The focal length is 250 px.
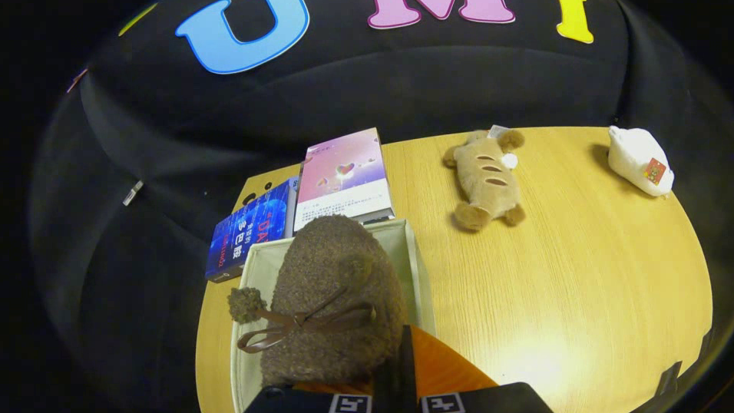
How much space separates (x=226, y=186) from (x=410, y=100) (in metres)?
0.672

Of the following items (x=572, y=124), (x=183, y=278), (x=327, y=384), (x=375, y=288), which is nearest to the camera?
(x=327, y=384)

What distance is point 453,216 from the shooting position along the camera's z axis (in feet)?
1.398

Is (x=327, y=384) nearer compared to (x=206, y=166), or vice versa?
(x=327, y=384)

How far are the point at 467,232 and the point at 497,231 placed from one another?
2.03 inches

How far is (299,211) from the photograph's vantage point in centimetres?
41.9

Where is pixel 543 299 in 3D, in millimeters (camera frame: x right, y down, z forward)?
(250, 148, 271)

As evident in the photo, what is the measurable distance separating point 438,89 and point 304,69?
33.0cm

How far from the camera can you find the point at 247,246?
1.559ft

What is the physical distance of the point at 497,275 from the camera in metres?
0.324

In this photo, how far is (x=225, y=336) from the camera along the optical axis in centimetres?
40.5

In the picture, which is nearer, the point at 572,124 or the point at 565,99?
the point at 565,99

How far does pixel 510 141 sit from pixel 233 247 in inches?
24.76

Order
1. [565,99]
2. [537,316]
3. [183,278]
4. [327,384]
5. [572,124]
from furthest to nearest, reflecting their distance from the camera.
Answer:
[183,278] > [572,124] > [565,99] > [537,316] > [327,384]

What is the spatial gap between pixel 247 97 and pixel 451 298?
69.0 centimetres

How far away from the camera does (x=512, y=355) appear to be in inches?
9.23

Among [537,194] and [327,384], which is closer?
[327,384]

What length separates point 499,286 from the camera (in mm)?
312

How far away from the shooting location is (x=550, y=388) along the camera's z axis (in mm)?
174

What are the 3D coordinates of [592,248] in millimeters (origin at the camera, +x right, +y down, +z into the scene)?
(367, 70, 285)

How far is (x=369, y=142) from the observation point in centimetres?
48.5

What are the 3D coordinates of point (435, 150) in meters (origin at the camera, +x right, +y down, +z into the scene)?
(0.159, -0.154, 0.569)

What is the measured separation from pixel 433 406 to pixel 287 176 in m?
0.711
